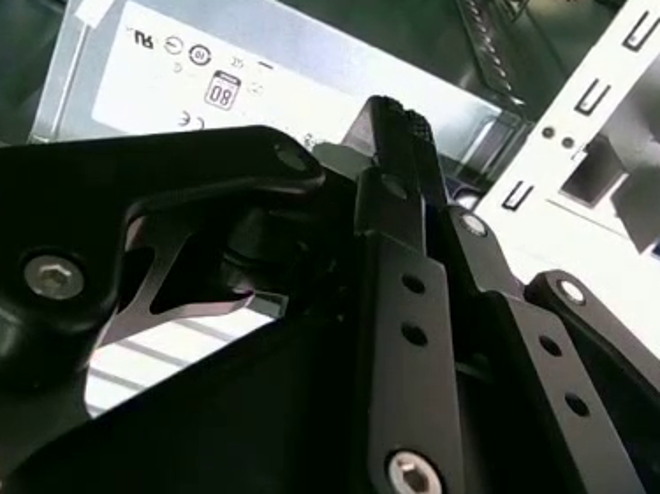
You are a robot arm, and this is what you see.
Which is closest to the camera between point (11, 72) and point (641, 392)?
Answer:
Point (641, 392).
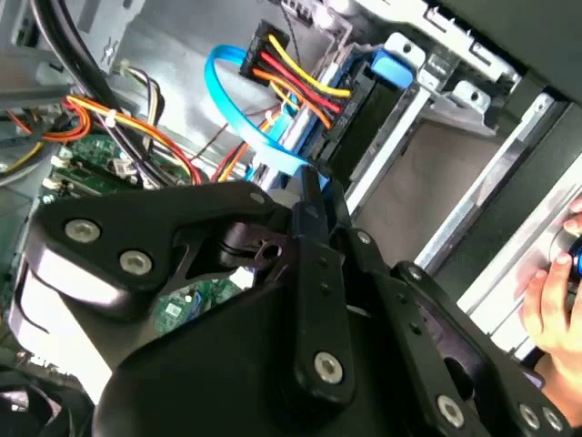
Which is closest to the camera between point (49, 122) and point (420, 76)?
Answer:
Point (420, 76).
